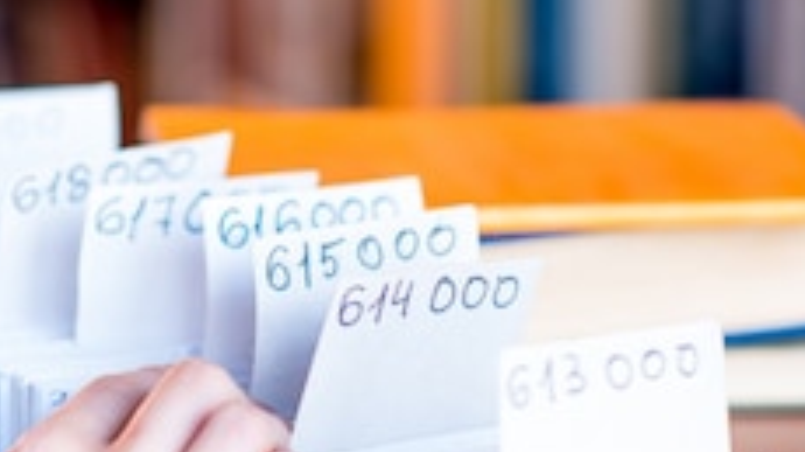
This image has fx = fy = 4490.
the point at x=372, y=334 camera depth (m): 0.928
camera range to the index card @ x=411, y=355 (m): 0.937
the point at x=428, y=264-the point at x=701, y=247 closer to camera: point at x=428, y=264
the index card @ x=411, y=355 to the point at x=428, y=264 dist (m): 0.020
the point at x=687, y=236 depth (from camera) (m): 1.077
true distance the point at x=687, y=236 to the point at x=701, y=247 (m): 0.005
